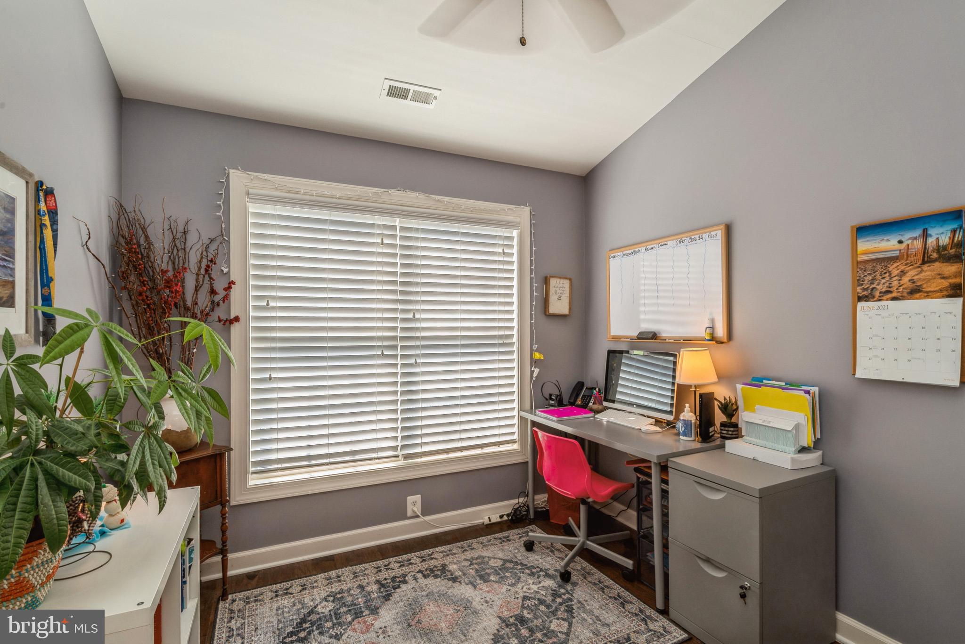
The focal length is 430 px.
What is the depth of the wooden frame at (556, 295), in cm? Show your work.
Edge pixels: (558, 276), (558, 315)
True span ≈ 29.2 cm
Span in the image = 315 − 276 = 39 px
Depth = focal length × true span / span in the image = 430 × 29.2 / 39 = 321.9 cm
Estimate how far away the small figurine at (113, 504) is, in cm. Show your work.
Edge pixels: (110, 484), (114, 529)
True span ≈ 13.5 cm
Span in the image = √((114 − 110)² + (529 − 484)²) = 45 px
Depth = focal length × true span / span in the image = 430 × 13.5 / 45 = 129.0 cm
